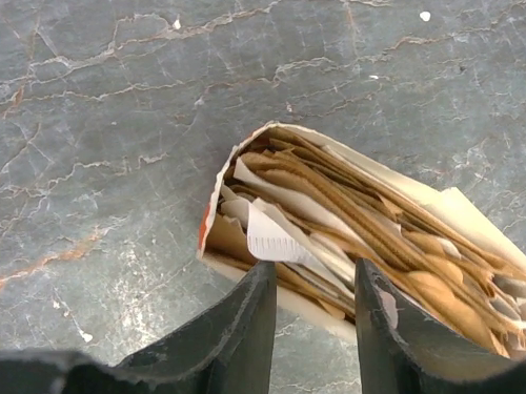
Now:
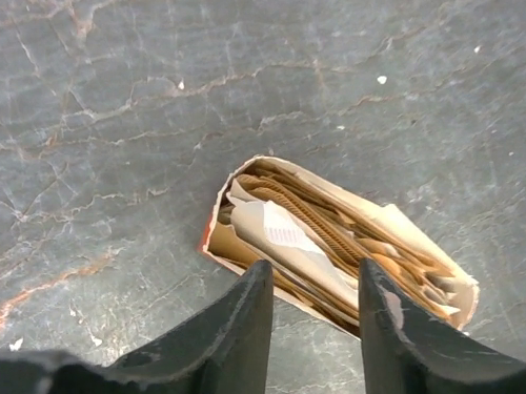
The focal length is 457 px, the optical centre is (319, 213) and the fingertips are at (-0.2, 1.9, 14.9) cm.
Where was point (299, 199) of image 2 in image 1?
[328, 181]
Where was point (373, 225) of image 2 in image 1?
[427, 214]
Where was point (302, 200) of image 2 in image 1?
[332, 182]
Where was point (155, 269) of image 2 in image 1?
[151, 252]
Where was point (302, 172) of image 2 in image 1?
[332, 145]
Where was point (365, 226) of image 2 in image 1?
[416, 215]
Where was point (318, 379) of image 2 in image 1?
[345, 376]
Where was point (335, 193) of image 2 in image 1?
[375, 172]
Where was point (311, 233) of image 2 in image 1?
[344, 229]
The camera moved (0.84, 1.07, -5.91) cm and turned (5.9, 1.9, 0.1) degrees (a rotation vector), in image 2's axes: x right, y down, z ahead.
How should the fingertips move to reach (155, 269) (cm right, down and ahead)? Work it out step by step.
In image 1: (151, 252)
Lens distortion: small
With the camera's turn undone = (151, 252) rotated by (-5.9, -1.9, -0.1) degrees = (131, 301)
Parallax in y = 301 - 269 = 32 px
Pixels from centre = 301 - 213 = 88 px
Depth = (focal length * move down - pixels from centre * move ahead) / parallax = (457 * 1.07 - 88 * (-5.91)) / 32 = (488.99 - (-520.08)) / 32 = 1009.07 / 32 = 31.5 cm
Right of the camera = (x - centre x) * depth / focal length = (155 - 319) * 31.5 / 457 = -11.3 cm
Down from the camera = (y - centre y) * depth / focal length = (269 - 213) * 31.5 / 457 = 3.9 cm
From the fingertips = (right, down, depth) - fingertips = (-11.3, 3.9, 31.5) - (-0.2, 1.9, 14.9) = (-11.1, 2.0, 16.6) cm
Between the fingers? no
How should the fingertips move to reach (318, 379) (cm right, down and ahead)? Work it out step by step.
In image 1: (345, 376)
Lens distortion: small
With the camera's turn undone = (345, 376) rotated by (-5.9, -1.9, -0.1) degrees = (331, 431)
Parallax in y = 431 - 379 = 52 px
Pixels from centre = 431 - 213 = 218 px
Depth = (focal length * move down - pixels from centre * move ahead) / parallax = (457 * 1.07 - 218 * (-5.91)) / 52 = (488.99 - (-1288.38)) / 52 = 1777.37 / 52 = 34.2 cm
Right of the camera = (x - centre x) * depth / focal length = (318 - 319) * 34.2 / 457 = -0.1 cm
Down from the camera = (y - centre y) * depth / focal length = (379 - 213) * 34.2 / 457 = 12.4 cm
From the fingertips = (right, down, depth) - fingertips = (-0.1, 12.4, 34.2) - (-0.2, 1.9, 14.9) = (0.1, 10.5, 19.3) cm
Between the fingers? no
